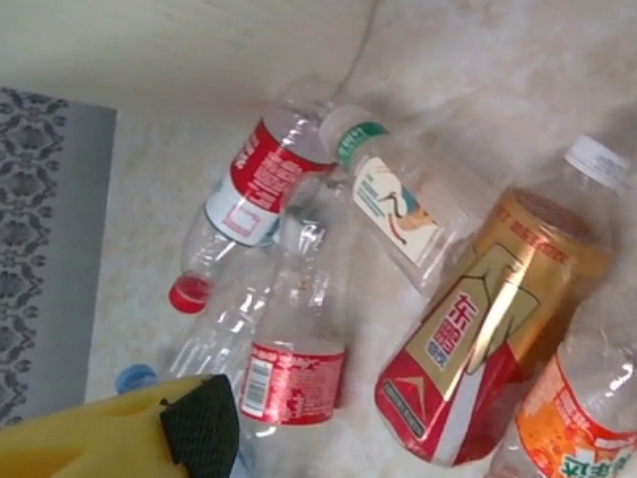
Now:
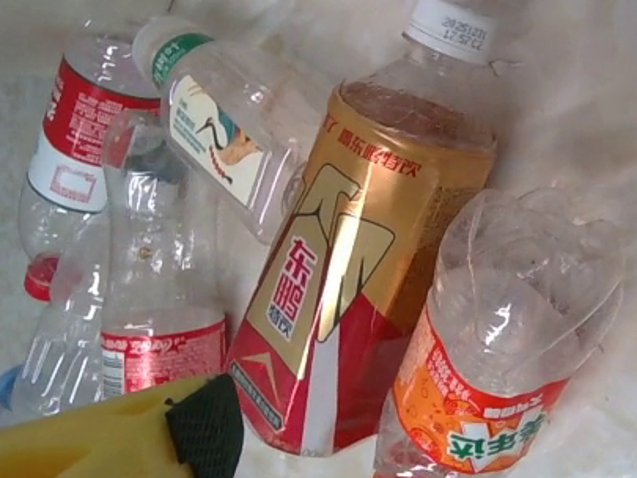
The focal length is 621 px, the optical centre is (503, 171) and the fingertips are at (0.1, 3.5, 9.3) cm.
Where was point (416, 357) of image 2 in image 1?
[542, 396]
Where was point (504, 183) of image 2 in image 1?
[617, 276]
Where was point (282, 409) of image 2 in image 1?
[426, 422]
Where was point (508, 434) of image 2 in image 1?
[606, 464]
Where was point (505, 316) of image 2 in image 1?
[629, 371]
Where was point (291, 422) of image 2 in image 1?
[432, 433]
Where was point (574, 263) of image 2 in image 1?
out of view
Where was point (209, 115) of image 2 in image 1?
[393, 190]
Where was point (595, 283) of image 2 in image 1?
out of view
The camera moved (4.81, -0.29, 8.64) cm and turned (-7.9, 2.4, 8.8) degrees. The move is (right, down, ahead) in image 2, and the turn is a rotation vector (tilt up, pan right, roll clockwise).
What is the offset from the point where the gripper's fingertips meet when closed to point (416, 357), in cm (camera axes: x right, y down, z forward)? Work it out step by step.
Same point in image 1: (542, 396)
Lens distortion: small
Corrected for the turn = (542, 396) rotated by (7.9, -2.4, -8.8) degrees = (541, 297)
Shift in x = 541 - 416 = 125 px
Pixels from centre = 541 - 503 = 38 px
Depth = (focal length * move right - pixels from centre * move ahead) / shift = (621 * 4.81 - 38 * 8.64) / 125 = (2987.01 - 328.32) / 125 = 2658.69 / 125 = 21.3 cm
Right of the camera = (x - centre x) * depth / focal length = (416 - 503) * 21.3 / 621 = -3.0 cm
Down from the camera = (y - centre y) * depth / focal length = (357 - 171) * 21.3 / 621 = 6.4 cm
From the fingertips = (right, down, depth) - fingertips = (-3.0, 6.4, 21.3) - (0.1, 3.5, 9.3) = (-3.1, 2.9, 12.0) cm
Between the fingers? no
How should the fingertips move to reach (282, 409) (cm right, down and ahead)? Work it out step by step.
Same point in image 1: (426, 422)
Lens distortion: small
Corrected for the turn = (426, 422) rotated by (7.9, -2.4, -8.8) degrees = (435, 339)
Shift in x = 435 - 282 = 153 px
Pixels from centre = 435 - 503 = -68 px
Depth = (focal length * move right - pixels from centre * move ahead) / shift = (621 * 4.81 - (-68) * 8.64) / 153 = (2987.01 - (-587.52)) / 153 = 3574.53 / 153 = 23.4 cm
Right of the camera = (x - centre x) * depth / focal length = (282 - 503) * 23.4 / 621 = -8.3 cm
Down from the camera = (y - centre y) * depth / focal length = (409 - 171) * 23.4 / 621 = 9.0 cm
From the fingertips = (right, down, depth) - fingertips = (-8.3, 9.0, 23.4) - (0.1, 3.5, 9.3) = (-8.4, 5.5, 14.1) cm
Between the fingers? no
